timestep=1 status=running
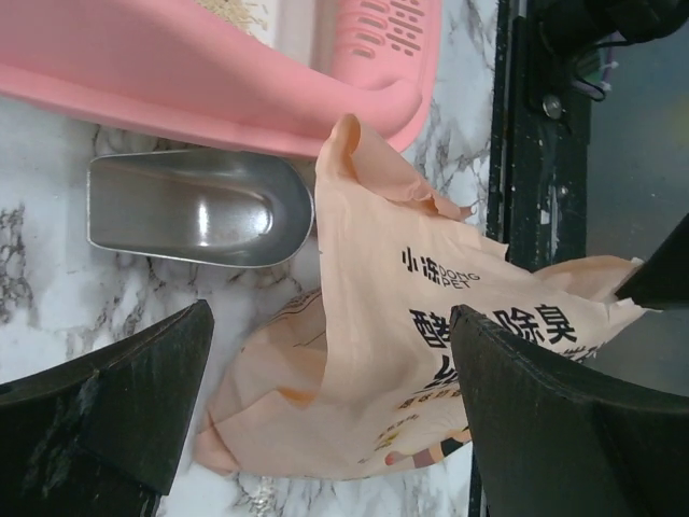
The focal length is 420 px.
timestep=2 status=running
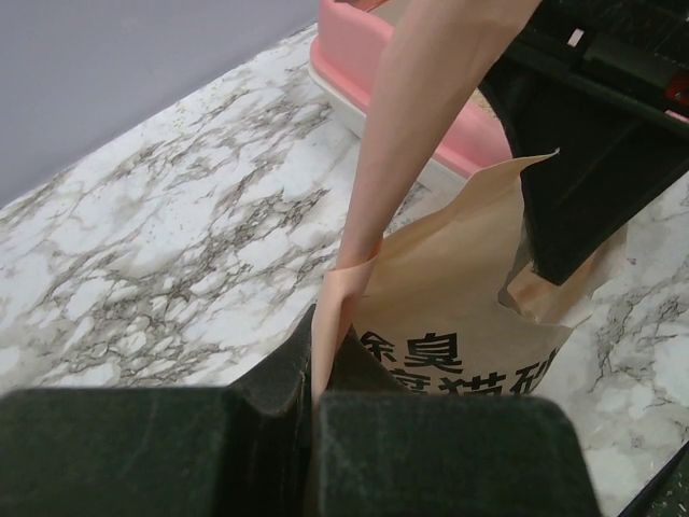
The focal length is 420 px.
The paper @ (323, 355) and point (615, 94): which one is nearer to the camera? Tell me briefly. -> The paper @ (323, 355) sits closer.
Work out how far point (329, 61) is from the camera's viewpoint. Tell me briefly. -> It's 44.0 centimeters away.
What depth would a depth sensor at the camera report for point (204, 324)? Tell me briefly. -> Roughly 41.5 centimeters.
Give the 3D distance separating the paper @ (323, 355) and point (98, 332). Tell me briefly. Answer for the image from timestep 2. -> 42.9 centimeters or so.
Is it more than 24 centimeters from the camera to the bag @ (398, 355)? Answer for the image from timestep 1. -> No.
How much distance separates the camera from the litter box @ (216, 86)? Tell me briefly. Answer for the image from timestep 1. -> About 20.4 centimeters.
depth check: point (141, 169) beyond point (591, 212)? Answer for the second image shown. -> Yes.
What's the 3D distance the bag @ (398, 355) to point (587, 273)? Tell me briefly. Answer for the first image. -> About 18.5 centimeters.
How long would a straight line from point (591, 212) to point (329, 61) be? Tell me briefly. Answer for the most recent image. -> About 35.3 centimeters.
